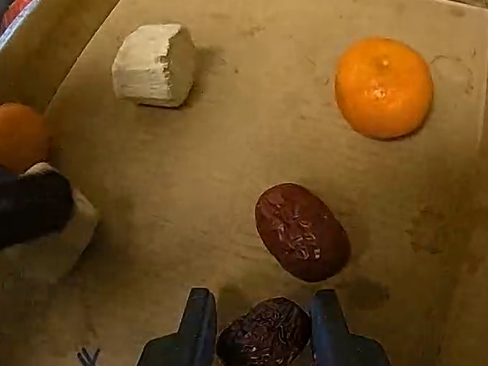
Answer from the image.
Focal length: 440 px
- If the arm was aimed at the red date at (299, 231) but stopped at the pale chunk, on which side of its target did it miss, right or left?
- Left
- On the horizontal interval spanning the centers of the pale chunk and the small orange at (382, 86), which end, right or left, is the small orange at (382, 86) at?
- Right
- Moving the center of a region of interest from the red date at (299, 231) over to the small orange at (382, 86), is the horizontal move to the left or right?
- Right
